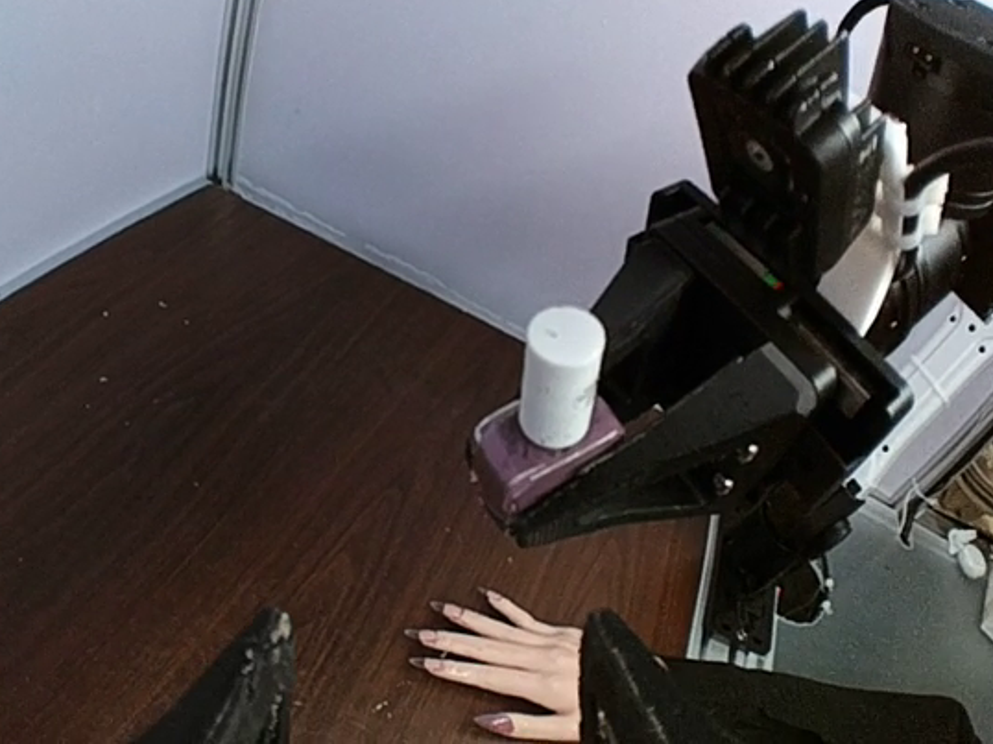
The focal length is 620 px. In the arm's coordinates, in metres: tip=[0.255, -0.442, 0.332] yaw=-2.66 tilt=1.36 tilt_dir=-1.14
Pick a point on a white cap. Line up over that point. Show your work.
White cap: at (565, 336)
Spot straight below the gripper: below the image
Gap right in the image: about 0.017 m
Gap up in the image: about 0.053 m
Image right, in the arm's axes = (cos(yaw), sin(yaw)) = (cos(-2.66), sin(-2.66)) = (-0.886, -0.463)
Image up, in the arm's axes = (-sin(yaw), cos(yaw)) = (0.463, -0.886)
Move = gap right * image right + gap up * image up = 0.017 * (-0.886, -0.463) + 0.053 * (0.463, -0.886) = (0.009, -0.055) m
Goal = tip + move = (0.255, -0.442) + (0.009, -0.055) = (0.264, -0.497) m
Length of the move = sqrt(0.009^2 + (-0.055)^2) = 0.056 m
Already lined up (within 0.02 m)? 0.056 >= 0.02, so no
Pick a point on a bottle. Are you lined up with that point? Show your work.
Bottle: at (549, 434)
Spot straight below the gripper: below the image
Gap right in the image: about 0.024 m
Gap up in the image: about 0.050 m
Image right, in the arm's axes = (cos(yaw), sin(yaw)) = (cos(-2.66), sin(-2.66)) = (-0.886, -0.463)
Image up, in the arm's axes = (-sin(yaw), cos(yaw)) = (0.463, -0.886)
Move = gap right * image right + gap up * image up = 0.024 * (-0.886, -0.463) + 0.050 * (0.463, -0.886) = (0.002, -0.055) m
Goal = tip + move = (0.255, -0.442) + (0.002, -0.055) = (0.257, -0.497) m
Length of the move = sqrt(0.002^2 + (-0.055)^2) = 0.055 m
Lined up (within 0.02 m)? 0.055 >= 0.02, so no
